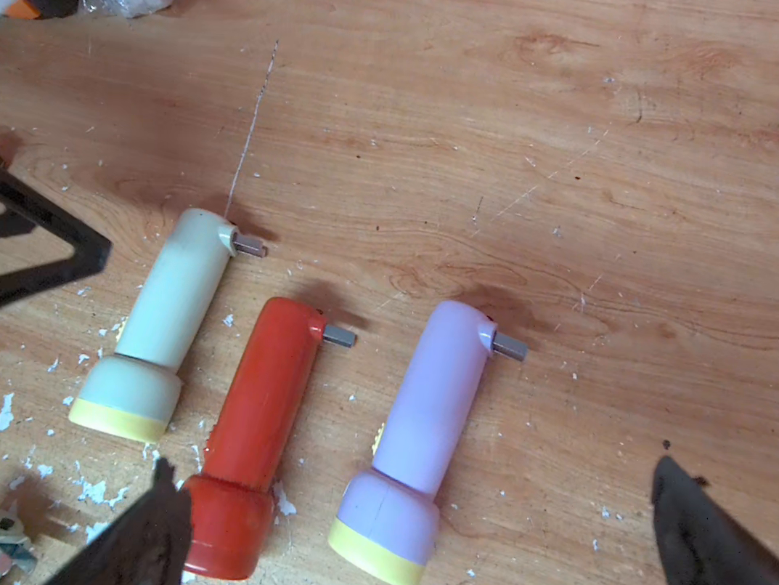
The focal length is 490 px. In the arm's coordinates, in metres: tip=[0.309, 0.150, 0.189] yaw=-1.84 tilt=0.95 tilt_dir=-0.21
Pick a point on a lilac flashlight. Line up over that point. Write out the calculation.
Lilac flashlight: pixel (382, 535)
Where the gripper would land: (448, 501)
Offset right in the picture ≈ -0.028 m
Offset up in the picture ≈ -0.012 m
Picture right, in the arm's axes = (cos(yaw), sin(yaw)) = (cos(-1.84), sin(-1.84)) = (-0.266, -0.964)
Picture up, in the arm's axes = (-sin(yaw), cos(yaw)) = (0.964, -0.266)
Move = offset right · picture right + offset up · picture up = -0.028 · (-0.266, -0.964) + (-0.012) · (0.964, -0.266) = (-0.004, 0.030) m
Goal = tip + move = (0.309, 0.150) + (-0.004, 0.030) = (0.305, 0.180) m
Length of the move = √((-0.004)² + 0.030²) = 0.030 m
Lined up before moving (within 0.02 m)? 0.030 ≥ 0.02, so no
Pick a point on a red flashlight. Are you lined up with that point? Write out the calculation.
Red flashlight: pixel (232, 486)
Where the gripper would land: (448, 501)
Offset right in the picture ≈ -0.102 m
Offset up in the picture ≈ 0.006 m
Picture right, in the arm's axes = (cos(yaw), sin(yaw)) = (cos(-1.84), sin(-1.84)) = (-0.266, -0.964)
Picture up, in the arm's axes = (-sin(yaw), cos(yaw)) = (0.964, -0.266)
Move = offset right · picture right + offset up · picture up = -0.102 · (-0.266, -0.964) + 0.006 · (0.964, -0.266) = (0.033, 0.097) m
Goal = tip + move = (0.309, 0.150) + (0.033, 0.097) = (0.342, 0.247) m
Length of the move = √(0.033² + 0.097²) = 0.102 m
Lined up (within 0.02 m)? 0.102 ≥ 0.02, so no
